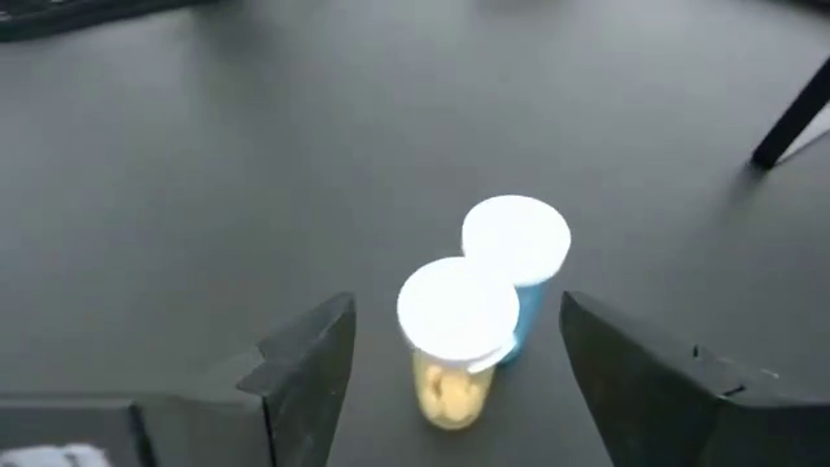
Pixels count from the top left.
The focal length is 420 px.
Measured at the fingertips, my distance to the blue bottle seen at [519, 261] is 2.0 cm.
The yellow bottle seen at [454, 340] is at a depth of 9.4 cm.
The lateral move that lines the hand up with the yellow bottle seen at [454, 340] is 0.2 cm left.
